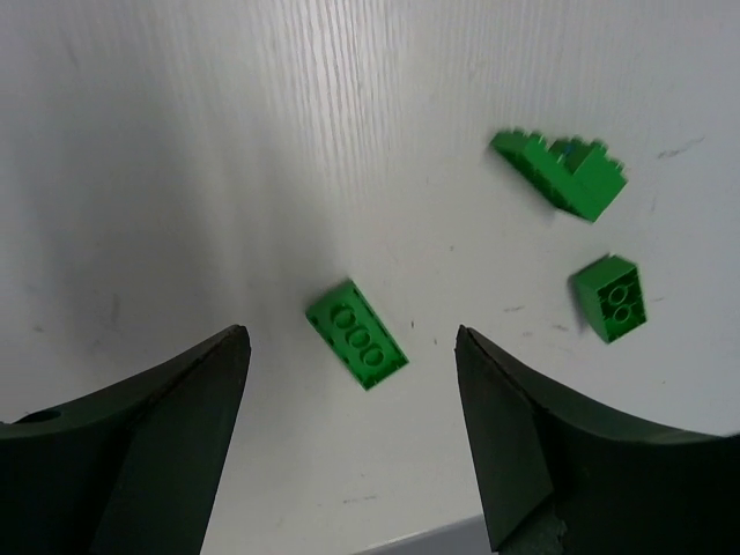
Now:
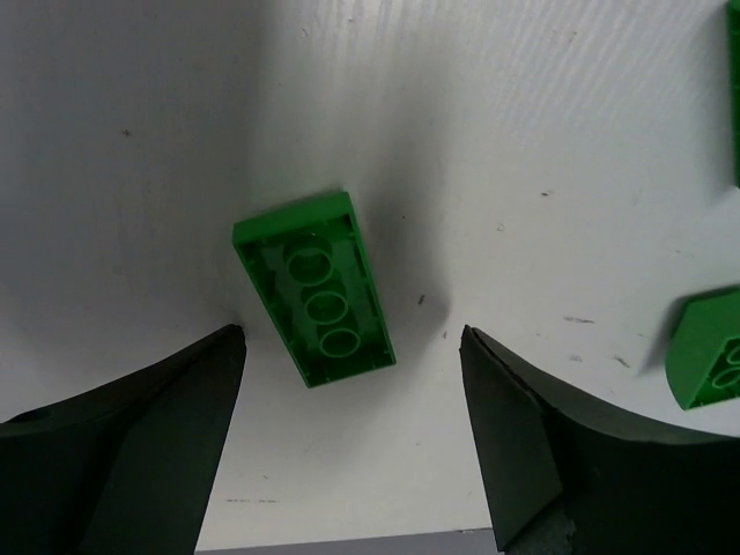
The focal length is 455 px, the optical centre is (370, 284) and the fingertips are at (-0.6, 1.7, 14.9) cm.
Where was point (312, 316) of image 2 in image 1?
[355, 346]
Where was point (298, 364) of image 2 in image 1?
[356, 377]
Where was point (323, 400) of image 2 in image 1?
[378, 401]
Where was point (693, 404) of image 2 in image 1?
[610, 338]
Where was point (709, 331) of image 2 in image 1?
[588, 290]
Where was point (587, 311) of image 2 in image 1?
[517, 301]
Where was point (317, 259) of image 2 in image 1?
[348, 316]
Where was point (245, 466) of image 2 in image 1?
[346, 467]
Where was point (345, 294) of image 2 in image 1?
[367, 330]
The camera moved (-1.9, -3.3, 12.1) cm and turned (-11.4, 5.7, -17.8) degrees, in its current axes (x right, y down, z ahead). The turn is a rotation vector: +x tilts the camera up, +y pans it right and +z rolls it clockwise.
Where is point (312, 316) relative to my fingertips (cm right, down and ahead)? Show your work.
Same point in image 1: (355, 346)
Lens distortion: small
With the camera's turn undone = (355, 346) rotated by (11.4, -5.7, 17.8) degrees = (306, 242)
Parallax in y = 242 − 316 = -74 px
Pixels from centre = 242 − 284 = -42 px
Depth = (focal length × move down − pixels from centre × move ahead) / parallax = (455 × (-3.3) − (-42) × 12.1) / (-74) = (-1501.5 − (-508.2)) / (-74) = -993.3 / (-74) = 13.4 cm
Right of the camera = (x − centre x) × depth / focal length = (312 − 370) × 13.4 / 455 = -1.7 cm
Down from the camera = (y − centre y) × depth / focal length = (316 − 284) × 13.4 / 455 = 0.9 cm
Offset = (right, down, depth) − fingertips = (-1.7, 0.9, 13.4) − (-0.6, 1.7, 14.9) = (-1.1, -0.8, -1.5) cm
Between the fingers? maybe
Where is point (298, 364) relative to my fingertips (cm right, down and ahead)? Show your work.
Same point in image 1: (356, 377)
Lens distortion: small
With the camera's turn undone = (356, 377) rotated by (11.4, -5.7, 17.8) degrees = (298, 271)
Parallax in y = 271 − 364 = -93 px
Pixels from centre = 271 − 284 = -13 px
Depth = (focal length × move down − pixels from centre × move ahead) / parallax = (455 × (-3.3) − (-13) × 12.1) / (-93) = (-1501.5 − (-157.3)) / (-93) = -1344.2 / (-93) = 14.5 cm
Right of the camera = (x − centre x) × depth / focal length = (298 − 370) × 14.5 / 455 = -2.3 cm
Down from the camera = (y − centre y) × depth / focal length = (364 − 284) × 14.5 / 455 = 2.5 cm
Offset = (right, down, depth) − fingertips = (-2.3, 2.5, 14.5) − (-0.6, 1.7, 14.9) = (-1.7, 0.8, -0.4) cm
Between the fingers? yes
